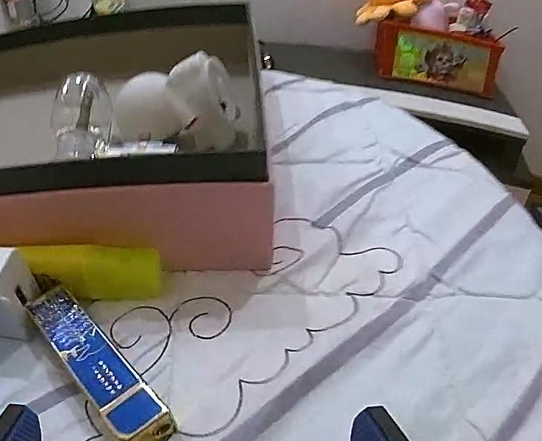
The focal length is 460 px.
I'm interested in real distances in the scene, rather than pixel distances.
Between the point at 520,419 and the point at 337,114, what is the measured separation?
220 mm

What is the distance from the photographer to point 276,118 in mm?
298

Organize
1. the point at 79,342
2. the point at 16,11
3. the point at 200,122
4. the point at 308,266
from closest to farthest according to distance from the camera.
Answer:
the point at 79,342 < the point at 308,266 < the point at 200,122 < the point at 16,11

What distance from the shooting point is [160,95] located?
0.239m

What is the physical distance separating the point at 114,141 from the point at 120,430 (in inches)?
7.70

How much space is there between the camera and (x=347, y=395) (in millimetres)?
153

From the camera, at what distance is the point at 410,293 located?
19.0cm

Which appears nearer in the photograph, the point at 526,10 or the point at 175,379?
the point at 175,379

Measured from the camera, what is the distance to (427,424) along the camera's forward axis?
0.472 feet

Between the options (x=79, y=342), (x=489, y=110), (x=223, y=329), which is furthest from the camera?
(x=489, y=110)

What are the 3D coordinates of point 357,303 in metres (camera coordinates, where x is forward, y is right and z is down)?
(0.185, 0.036, 0.033)

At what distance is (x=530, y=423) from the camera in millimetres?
142

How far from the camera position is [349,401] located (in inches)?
5.95

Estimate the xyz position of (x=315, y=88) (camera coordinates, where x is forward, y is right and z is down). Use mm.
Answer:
(339, 36, -101)

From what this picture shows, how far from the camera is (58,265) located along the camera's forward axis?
0.173 m

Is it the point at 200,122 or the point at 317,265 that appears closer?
the point at 317,265

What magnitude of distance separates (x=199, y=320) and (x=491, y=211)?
171mm

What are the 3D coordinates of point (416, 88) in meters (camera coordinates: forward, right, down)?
(1.106, 0.381, -0.345)

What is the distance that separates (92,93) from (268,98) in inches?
5.01

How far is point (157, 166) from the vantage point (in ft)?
0.540

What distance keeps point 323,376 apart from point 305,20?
128.0cm

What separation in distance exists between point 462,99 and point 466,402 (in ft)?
3.599

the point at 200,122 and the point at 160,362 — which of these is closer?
the point at 160,362
